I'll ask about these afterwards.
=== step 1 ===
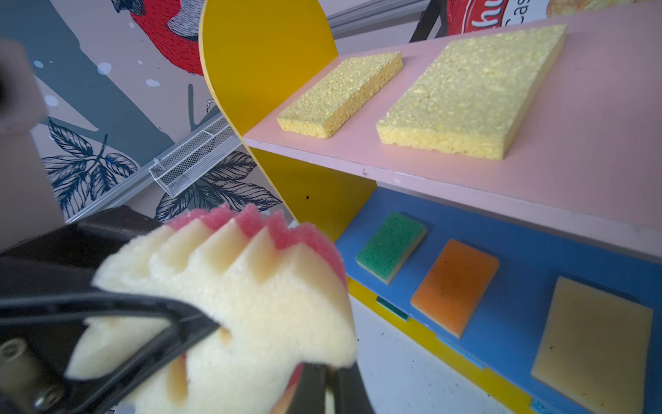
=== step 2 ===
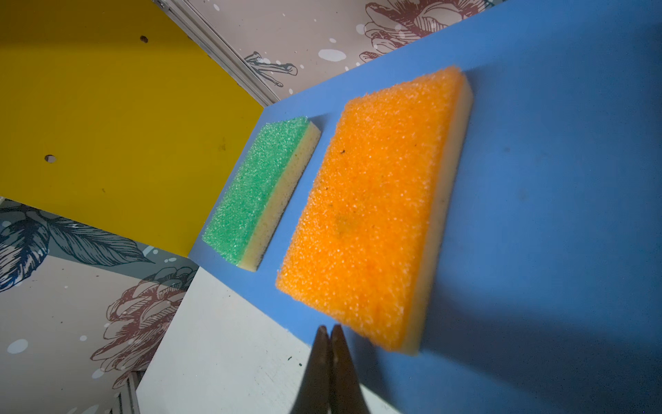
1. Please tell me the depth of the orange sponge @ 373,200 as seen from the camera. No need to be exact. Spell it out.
ten centimetres
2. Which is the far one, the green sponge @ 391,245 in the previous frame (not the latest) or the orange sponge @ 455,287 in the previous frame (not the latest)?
the green sponge
